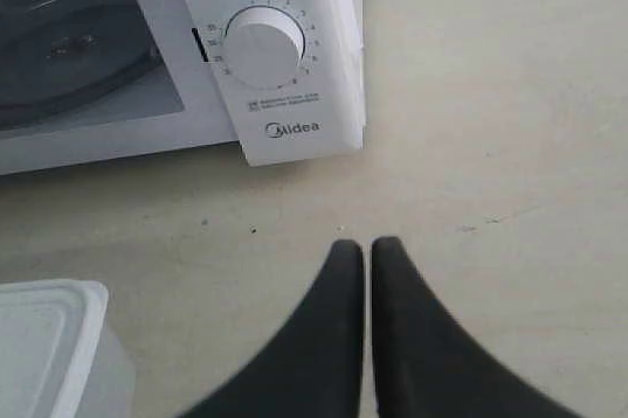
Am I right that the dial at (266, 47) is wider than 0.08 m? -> No.
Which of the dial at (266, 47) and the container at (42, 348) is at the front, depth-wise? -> The container.
